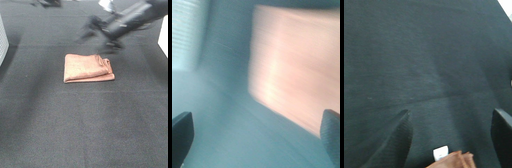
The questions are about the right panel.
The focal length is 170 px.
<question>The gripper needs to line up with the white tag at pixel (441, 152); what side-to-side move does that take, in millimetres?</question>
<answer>18 millimetres left</answer>
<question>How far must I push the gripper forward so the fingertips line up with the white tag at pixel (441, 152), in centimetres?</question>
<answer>Approximately 15.5 centimetres</answer>
